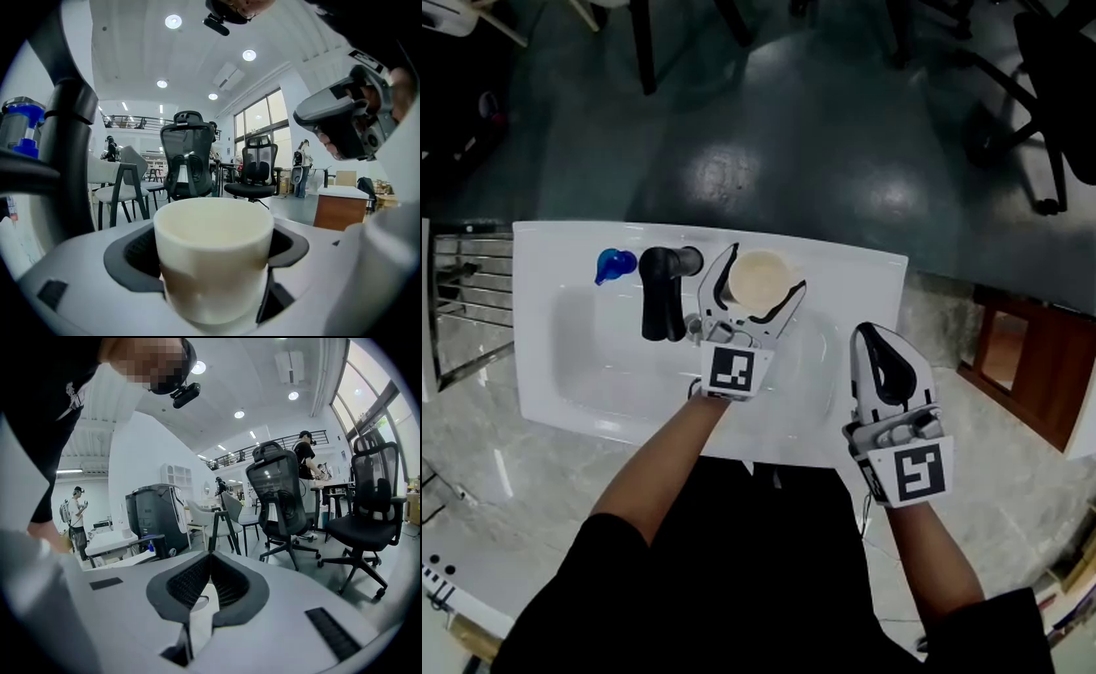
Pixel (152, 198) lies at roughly 1.84 m from the camera.
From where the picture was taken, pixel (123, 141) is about 4.11 m away.
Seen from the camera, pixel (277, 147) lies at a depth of 1.15 m.
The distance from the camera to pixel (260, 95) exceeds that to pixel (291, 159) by 0.75 m.
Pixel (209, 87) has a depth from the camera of 4.45 m.
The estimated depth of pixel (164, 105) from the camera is 5.03 m.
